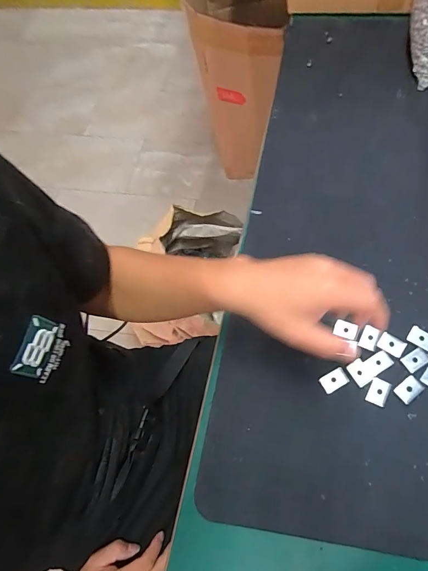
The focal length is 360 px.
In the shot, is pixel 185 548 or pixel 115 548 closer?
pixel 185 548

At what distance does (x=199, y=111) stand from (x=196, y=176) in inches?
14.90

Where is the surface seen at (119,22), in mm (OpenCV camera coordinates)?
(-460, -1366, 2266)

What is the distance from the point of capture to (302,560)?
311mm

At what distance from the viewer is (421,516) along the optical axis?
295mm

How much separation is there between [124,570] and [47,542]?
161 millimetres

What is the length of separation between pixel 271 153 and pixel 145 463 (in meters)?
0.478

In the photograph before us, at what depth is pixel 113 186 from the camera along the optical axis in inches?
66.19

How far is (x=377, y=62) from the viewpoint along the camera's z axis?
60.0cm

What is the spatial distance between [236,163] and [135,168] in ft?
1.506

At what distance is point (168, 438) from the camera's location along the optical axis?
1.699ft

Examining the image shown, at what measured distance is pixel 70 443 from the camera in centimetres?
36.8

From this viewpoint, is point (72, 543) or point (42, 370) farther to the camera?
point (72, 543)

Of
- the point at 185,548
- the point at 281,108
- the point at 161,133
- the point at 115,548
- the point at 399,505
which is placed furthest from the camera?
the point at 161,133

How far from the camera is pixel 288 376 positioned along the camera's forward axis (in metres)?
0.395

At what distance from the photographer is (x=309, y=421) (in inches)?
14.44

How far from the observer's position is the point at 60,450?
35.2 centimetres

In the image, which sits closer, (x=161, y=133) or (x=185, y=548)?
(x=185, y=548)

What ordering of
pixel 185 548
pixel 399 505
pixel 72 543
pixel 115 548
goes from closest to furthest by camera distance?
pixel 399 505, pixel 185 548, pixel 72 543, pixel 115 548

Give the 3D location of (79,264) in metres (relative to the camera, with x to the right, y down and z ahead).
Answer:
(-0.117, -0.014, 0.359)

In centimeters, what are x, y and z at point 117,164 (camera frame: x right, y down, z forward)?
(-39.2, -50.3, 176.0)

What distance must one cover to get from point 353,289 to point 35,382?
10.66 inches

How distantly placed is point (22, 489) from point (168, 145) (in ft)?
5.338
